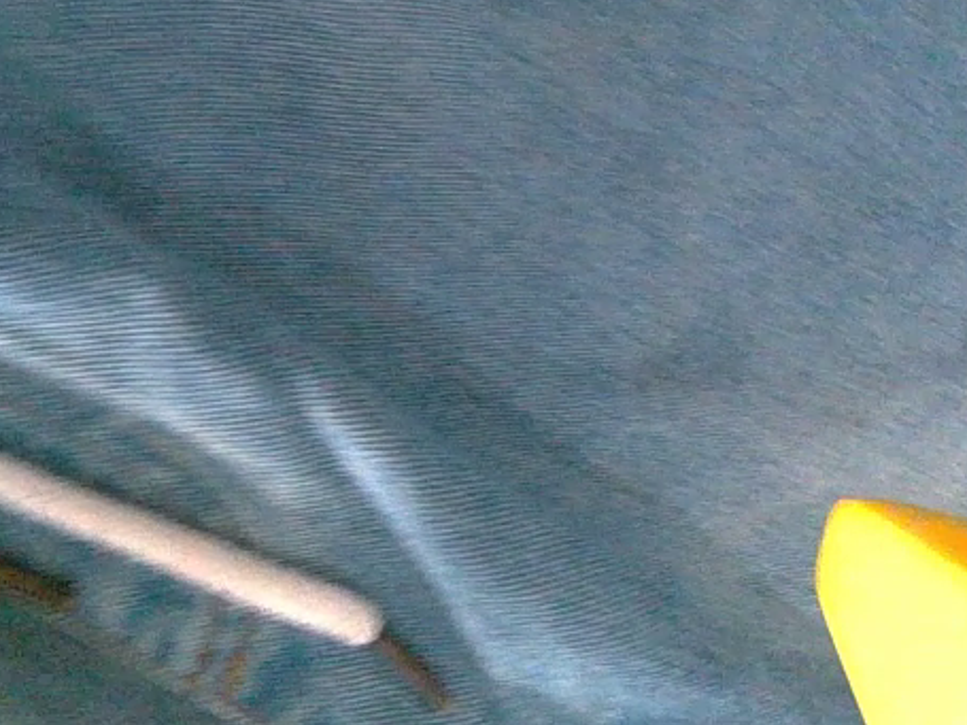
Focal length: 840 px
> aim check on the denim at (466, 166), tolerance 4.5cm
yes
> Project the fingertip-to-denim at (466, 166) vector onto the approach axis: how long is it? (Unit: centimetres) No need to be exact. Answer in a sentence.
Depth-wise, along the approach, the denim at (466, 166) lies in front of the fingers by 9cm.
